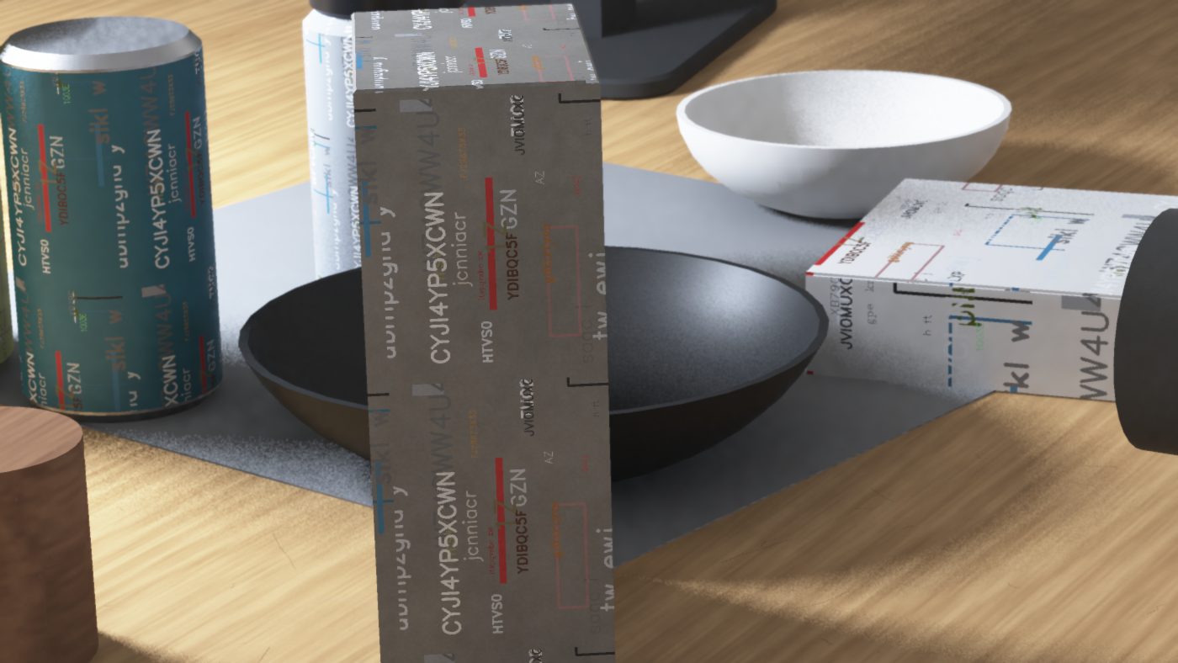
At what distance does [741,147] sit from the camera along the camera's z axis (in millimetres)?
1273

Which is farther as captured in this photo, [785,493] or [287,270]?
[287,270]

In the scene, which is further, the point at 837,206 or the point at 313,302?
the point at 837,206

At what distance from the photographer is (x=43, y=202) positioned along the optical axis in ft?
3.504

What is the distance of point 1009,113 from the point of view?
51.30 inches

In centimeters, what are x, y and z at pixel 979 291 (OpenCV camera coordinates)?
(12.7, -1.3, 108.9)

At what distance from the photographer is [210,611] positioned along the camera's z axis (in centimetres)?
93.3

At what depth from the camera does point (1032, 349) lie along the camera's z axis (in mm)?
1089

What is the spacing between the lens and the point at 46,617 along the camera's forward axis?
0.883 metres

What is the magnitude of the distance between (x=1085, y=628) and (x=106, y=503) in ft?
0.996

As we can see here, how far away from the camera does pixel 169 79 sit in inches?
41.85

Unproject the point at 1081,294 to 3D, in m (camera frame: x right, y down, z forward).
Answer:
(0.158, -0.012, 1.079)

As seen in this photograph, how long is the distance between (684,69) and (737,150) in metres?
0.256

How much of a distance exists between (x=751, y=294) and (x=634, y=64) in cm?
45.2

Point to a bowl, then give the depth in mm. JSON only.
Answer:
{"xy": [841, 122], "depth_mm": 1376}

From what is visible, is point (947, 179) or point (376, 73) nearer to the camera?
point (376, 73)

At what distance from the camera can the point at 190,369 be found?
1092 mm

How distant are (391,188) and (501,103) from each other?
34 millimetres
